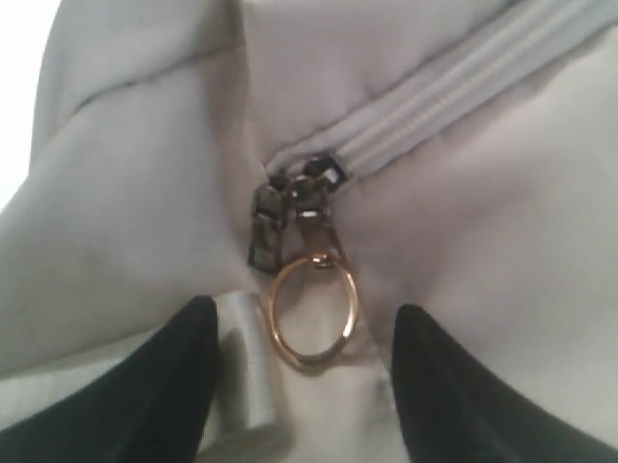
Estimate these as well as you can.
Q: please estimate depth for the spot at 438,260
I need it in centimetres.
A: 11.9 centimetres
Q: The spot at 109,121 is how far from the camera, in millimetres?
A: 114 millimetres
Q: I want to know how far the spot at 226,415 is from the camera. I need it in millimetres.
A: 107 millimetres
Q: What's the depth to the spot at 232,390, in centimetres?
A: 10.8 centimetres
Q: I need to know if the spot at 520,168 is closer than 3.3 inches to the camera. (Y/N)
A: N
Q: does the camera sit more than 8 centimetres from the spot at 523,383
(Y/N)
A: Y
